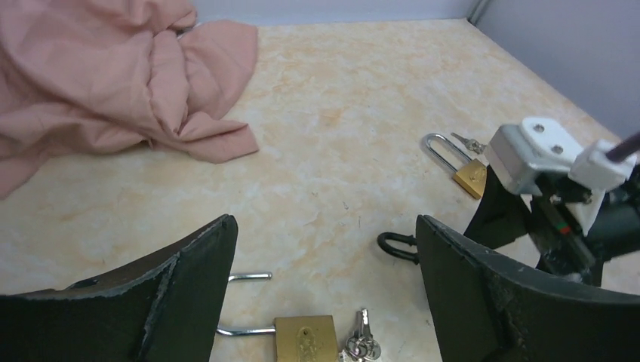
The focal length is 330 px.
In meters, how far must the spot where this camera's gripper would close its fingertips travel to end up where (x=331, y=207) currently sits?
0.219

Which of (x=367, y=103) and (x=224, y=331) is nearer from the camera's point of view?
(x=224, y=331)

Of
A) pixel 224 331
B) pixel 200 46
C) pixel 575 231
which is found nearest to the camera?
pixel 575 231

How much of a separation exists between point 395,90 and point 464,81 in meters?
0.172

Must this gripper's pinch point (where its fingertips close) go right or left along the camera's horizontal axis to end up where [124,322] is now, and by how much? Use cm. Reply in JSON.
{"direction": "left", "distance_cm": 4.2}

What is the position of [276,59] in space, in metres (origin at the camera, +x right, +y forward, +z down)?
(-0.079, 0.527, -0.197)

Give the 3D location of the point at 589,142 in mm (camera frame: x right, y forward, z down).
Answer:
(475, 580, -69)

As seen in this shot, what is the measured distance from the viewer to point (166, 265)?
0.087m

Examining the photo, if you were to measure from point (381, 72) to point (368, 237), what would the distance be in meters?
0.338

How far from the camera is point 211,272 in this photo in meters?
0.116

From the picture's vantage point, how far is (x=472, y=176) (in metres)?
0.435

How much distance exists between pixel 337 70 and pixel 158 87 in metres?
0.305

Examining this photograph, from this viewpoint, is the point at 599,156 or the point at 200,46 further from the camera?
the point at 200,46

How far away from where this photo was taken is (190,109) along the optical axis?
359 millimetres

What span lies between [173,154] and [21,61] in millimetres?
148

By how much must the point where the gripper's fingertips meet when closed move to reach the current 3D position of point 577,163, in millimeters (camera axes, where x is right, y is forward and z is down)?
(135, 23, -29)

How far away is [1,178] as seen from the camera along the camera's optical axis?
29.4 centimetres

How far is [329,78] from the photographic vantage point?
0.525m

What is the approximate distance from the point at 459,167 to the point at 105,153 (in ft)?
1.442

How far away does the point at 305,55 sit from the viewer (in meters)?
0.552

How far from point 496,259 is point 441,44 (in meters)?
0.715

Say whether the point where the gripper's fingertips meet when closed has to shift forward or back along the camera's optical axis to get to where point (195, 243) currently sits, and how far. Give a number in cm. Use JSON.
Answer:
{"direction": "back", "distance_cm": 4.4}

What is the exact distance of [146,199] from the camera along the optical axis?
32.4 centimetres

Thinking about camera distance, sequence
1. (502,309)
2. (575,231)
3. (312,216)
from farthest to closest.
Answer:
(312,216) > (575,231) > (502,309)

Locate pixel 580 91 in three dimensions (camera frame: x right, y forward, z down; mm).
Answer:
(560, 706, -196)

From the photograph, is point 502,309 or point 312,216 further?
point 312,216

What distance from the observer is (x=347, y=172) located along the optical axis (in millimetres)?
406
